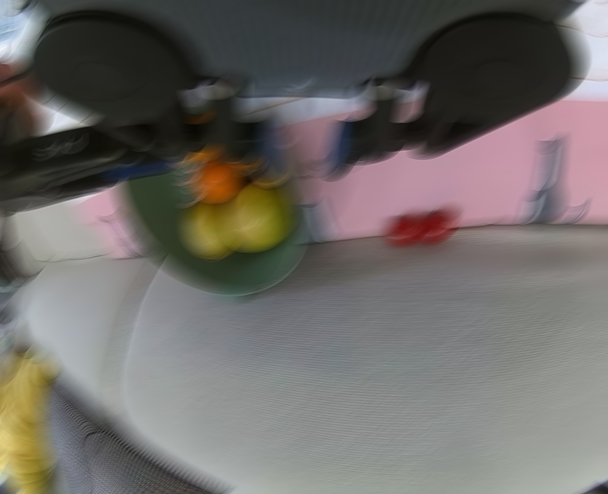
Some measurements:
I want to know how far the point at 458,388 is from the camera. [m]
0.173m
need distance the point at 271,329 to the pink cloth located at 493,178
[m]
0.259m
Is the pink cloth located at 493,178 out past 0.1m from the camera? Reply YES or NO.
YES
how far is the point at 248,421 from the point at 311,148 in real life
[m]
0.260m
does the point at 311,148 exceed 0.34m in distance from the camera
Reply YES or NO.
NO
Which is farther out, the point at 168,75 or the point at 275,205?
the point at 275,205
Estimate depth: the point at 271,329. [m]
0.267m
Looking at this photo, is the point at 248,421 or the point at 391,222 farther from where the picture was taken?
the point at 391,222
